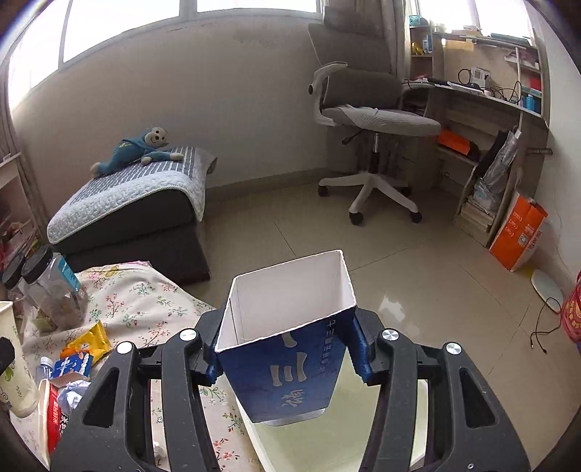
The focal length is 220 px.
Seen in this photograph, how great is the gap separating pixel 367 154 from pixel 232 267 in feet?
3.306

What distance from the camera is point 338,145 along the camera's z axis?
46.95 inches

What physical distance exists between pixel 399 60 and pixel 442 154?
63.6 cm

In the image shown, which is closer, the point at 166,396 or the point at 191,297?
the point at 166,396

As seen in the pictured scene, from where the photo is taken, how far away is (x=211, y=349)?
0.232 ft

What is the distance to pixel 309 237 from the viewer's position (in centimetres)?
91.0

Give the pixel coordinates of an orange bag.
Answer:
(517, 232)

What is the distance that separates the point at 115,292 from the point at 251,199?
94.2cm

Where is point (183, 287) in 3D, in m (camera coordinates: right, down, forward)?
(-0.370, 0.173, 0.699)

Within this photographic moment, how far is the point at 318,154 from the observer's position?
129.7 centimetres

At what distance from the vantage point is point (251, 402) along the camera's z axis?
9.0 centimetres

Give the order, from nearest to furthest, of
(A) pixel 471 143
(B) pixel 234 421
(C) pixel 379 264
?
(B) pixel 234 421, (C) pixel 379 264, (A) pixel 471 143

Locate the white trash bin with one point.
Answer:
[367,428]

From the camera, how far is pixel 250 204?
116.1 centimetres

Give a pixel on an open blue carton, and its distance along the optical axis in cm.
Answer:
(287, 349), 7.9 cm

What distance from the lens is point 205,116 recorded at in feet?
3.107

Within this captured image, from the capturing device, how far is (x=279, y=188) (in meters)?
1.303

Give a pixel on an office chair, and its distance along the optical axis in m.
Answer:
(367, 120), 0.689 m

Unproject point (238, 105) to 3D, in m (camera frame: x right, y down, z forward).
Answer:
(-0.267, -0.666, 0.977)

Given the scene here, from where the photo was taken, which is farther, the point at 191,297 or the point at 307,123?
the point at 307,123

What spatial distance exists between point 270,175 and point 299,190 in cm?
18.7
